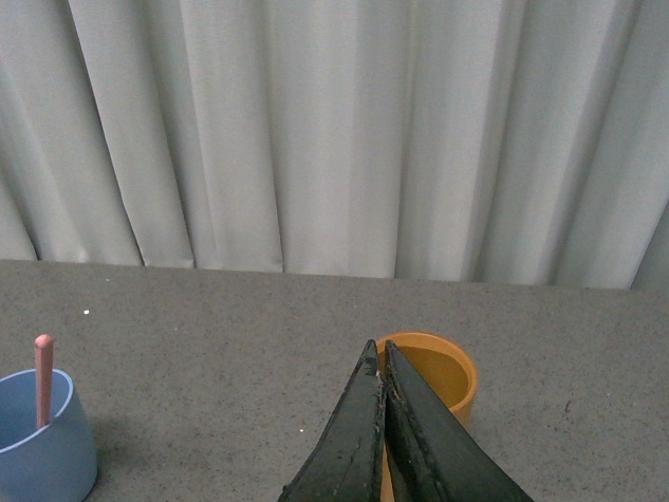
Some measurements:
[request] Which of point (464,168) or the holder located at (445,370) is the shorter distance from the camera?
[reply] the holder located at (445,370)
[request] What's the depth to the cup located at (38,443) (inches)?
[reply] ~11.5 in
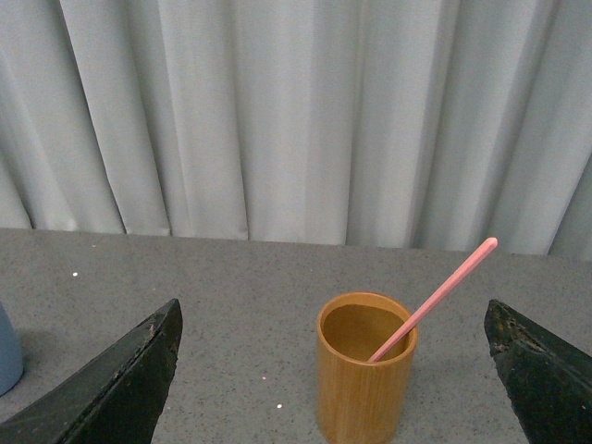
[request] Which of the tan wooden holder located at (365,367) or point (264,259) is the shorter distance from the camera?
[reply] the tan wooden holder located at (365,367)
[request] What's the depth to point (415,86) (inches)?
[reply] ~20.2 in
